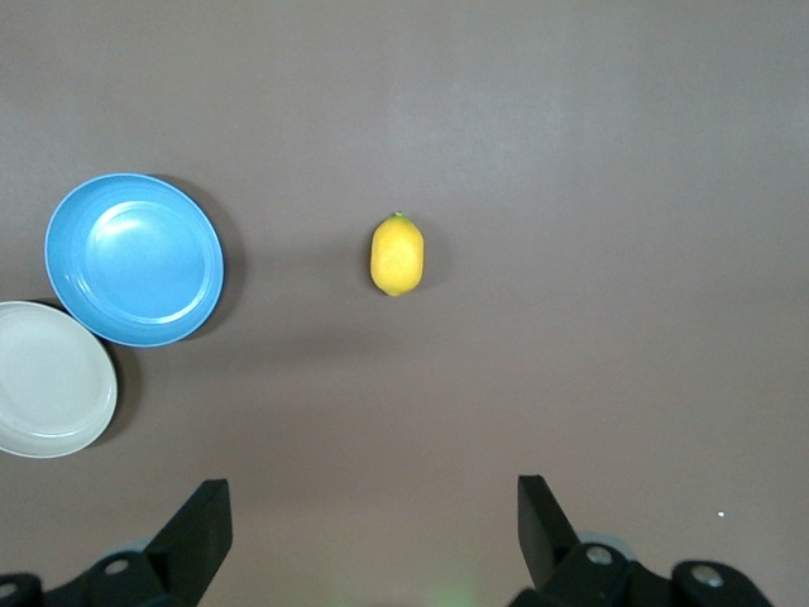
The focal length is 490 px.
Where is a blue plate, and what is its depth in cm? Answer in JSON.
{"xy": [133, 252], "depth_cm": 56.4}
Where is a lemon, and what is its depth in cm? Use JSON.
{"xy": [397, 245], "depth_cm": 52.0}
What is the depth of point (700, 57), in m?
0.538
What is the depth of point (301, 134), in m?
0.548
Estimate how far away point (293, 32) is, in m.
0.524
